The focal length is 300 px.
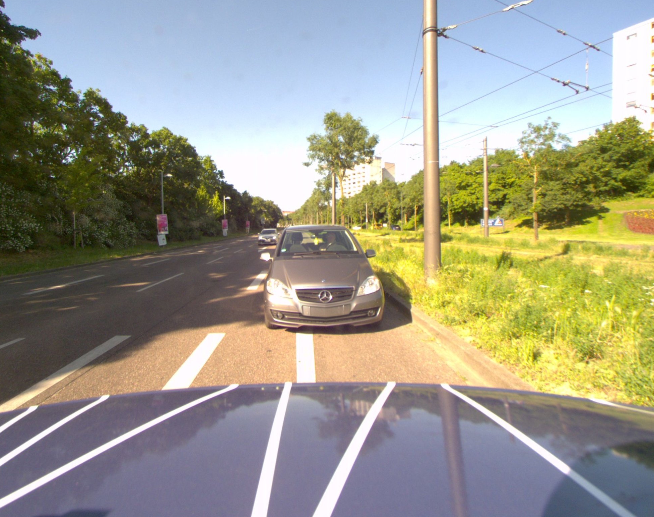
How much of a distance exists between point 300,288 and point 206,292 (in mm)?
4783

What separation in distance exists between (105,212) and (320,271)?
23.4m

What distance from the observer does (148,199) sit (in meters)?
28.3

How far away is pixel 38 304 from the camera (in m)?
6.71

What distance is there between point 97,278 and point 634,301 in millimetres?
14072

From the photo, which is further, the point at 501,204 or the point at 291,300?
the point at 501,204

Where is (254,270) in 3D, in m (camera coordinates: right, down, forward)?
(-2.99, 0.47, 11.98)

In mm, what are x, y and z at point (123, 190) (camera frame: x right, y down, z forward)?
(-18059, -5885, 24359)

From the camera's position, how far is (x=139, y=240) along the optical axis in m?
25.3

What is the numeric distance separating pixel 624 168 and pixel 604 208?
17.2ft

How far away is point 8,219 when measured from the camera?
1353cm

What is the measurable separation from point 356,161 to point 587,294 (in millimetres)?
12954

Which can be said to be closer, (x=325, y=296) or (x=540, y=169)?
(x=325, y=296)

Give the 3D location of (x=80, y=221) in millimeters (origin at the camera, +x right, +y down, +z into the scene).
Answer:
(-17151, -2480, 18911)

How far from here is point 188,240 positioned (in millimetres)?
32867

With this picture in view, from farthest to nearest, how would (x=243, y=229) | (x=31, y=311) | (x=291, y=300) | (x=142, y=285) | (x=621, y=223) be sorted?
(x=243, y=229) → (x=621, y=223) → (x=142, y=285) → (x=31, y=311) → (x=291, y=300)

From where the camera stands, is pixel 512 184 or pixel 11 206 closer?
pixel 11 206

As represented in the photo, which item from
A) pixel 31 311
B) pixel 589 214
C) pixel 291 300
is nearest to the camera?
pixel 291 300

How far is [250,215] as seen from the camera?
7304 centimetres

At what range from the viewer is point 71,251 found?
16.6m

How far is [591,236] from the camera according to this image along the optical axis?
3350cm

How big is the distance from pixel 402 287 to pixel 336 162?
12.2m

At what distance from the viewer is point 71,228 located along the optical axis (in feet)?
58.7
